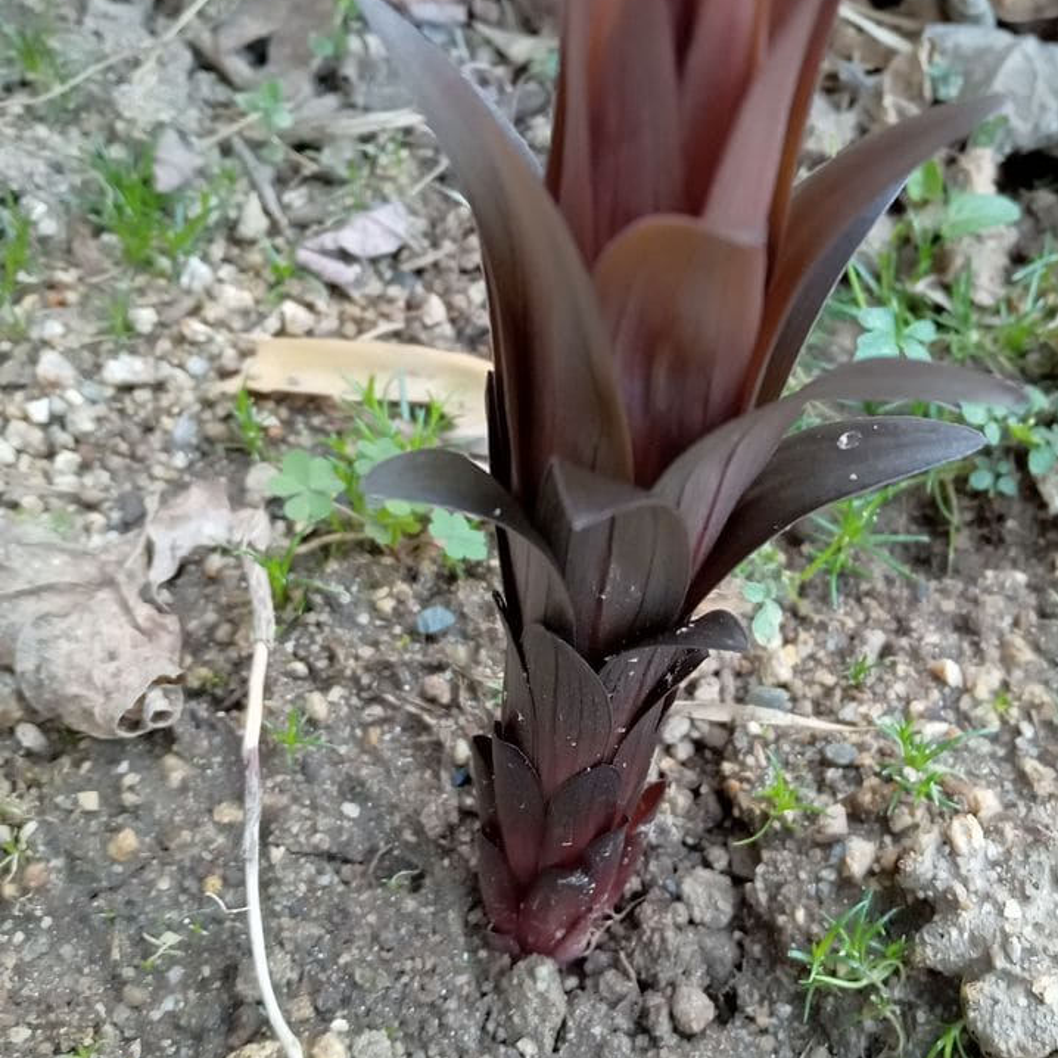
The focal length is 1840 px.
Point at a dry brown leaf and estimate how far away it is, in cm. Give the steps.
Location: (372, 364)
Edges: (248, 358), (484, 388)
Size in the image = √((484 - 248)² + (388 - 358)²) = 238 px
Real size ≈ 5.2 cm
Depth = focal length · real size / size in the image = 1840 · 5.2 / 238 = 40.2 cm
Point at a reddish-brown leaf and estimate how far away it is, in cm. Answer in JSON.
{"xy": [519, 273], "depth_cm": 23.1}
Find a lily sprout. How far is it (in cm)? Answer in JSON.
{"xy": [660, 338], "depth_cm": 22.6}
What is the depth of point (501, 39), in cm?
47.8
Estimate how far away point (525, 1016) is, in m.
0.322
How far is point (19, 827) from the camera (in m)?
0.332
